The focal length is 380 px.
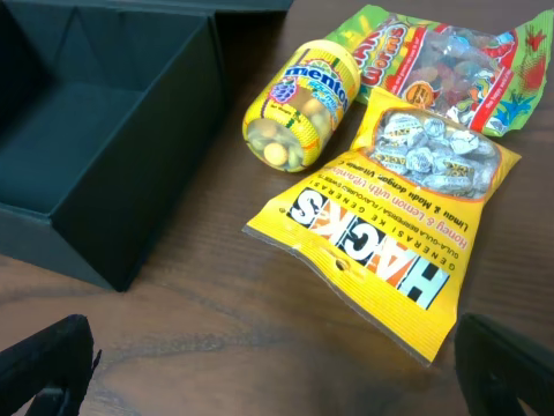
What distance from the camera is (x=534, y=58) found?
0.939ft

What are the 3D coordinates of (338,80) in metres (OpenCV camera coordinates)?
(0.042, -0.086, 0.254)

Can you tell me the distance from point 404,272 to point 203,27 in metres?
0.204

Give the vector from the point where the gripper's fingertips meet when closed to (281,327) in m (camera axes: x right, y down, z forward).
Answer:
(0.005, 0.032, 0.114)

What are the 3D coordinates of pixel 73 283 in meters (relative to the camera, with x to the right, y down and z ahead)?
(-0.129, 0.048, 0.233)

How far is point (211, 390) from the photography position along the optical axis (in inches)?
7.56

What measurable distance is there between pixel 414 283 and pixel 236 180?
0.466 feet

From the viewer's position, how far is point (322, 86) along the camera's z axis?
0.245m

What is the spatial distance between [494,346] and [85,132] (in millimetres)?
328

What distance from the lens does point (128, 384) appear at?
196 millimetres

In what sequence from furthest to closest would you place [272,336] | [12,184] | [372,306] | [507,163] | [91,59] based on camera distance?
1. [91,59]
2. [12,184]
3. [507,163]
4. [272,336]
5. [372,306]

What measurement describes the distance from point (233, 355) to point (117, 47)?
10.36 inches

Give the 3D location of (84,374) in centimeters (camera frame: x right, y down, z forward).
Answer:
(-4.8, 4.2, 9.2)

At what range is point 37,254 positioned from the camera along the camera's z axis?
0.713ft

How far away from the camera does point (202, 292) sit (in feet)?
0.734

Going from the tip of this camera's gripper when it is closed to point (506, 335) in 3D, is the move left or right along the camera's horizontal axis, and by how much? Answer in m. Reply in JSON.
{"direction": "right", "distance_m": 0.050}

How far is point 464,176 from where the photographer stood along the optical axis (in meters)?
0.220

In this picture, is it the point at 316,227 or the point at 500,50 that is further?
the point at 500,50

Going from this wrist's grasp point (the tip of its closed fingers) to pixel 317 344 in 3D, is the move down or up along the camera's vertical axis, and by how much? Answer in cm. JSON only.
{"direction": "down", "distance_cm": 3.9}

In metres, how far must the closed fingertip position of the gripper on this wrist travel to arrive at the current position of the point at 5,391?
0.055

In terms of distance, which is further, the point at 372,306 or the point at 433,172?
the point at 433,172

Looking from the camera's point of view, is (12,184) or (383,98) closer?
(383,98)

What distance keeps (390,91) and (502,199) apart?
11.4 centimetres

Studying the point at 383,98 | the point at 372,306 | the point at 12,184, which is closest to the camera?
the point at 372,306

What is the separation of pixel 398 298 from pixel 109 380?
6.20 inches

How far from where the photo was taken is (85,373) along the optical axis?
9.3 cm

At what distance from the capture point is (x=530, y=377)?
0.230ft
